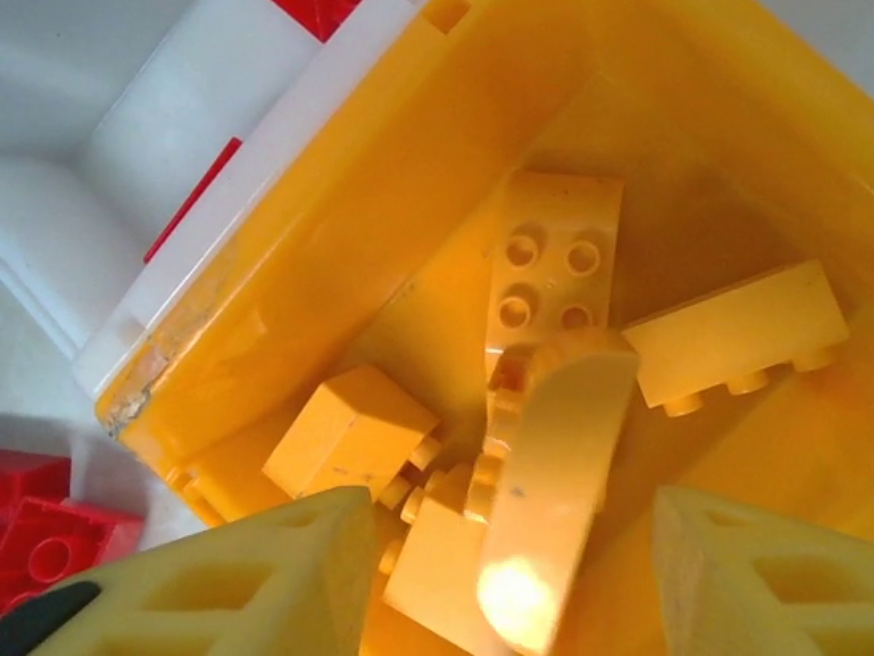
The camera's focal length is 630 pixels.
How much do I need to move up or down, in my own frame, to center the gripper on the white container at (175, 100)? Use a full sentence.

On the wrist cam picture, the white container at (175, 100) is away from where the fingers aim, vertically, by 3.6 centimetres up.

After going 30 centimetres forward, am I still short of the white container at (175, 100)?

No.

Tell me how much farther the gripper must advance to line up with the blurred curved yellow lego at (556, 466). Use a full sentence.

Along the tool axis, the blurred curved yellow lego at (556, 466) sits beyond the tool tip by 2.3 centimetres.

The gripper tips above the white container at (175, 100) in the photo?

No.

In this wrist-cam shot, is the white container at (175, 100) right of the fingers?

No.

